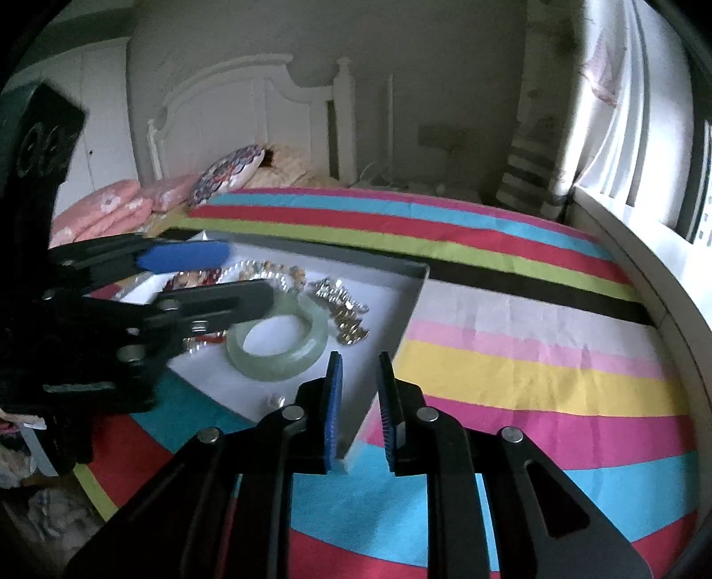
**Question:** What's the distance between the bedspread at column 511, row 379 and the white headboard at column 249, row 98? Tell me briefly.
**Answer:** It comes to 145.1 centimeters.

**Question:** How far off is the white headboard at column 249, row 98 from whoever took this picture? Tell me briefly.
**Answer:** It's 99.8 centimeters away.

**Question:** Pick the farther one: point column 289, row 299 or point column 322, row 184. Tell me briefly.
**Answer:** point column 322, row 184

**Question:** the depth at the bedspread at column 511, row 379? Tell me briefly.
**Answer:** Roughly 17.0 centimeters.

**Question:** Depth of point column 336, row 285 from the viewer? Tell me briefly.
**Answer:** That's 22.9 centimeters.

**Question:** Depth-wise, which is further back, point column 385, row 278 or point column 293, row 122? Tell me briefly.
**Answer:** point column 293, row 122

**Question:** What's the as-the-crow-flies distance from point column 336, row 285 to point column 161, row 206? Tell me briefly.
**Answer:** 133.7 centimeters or so.

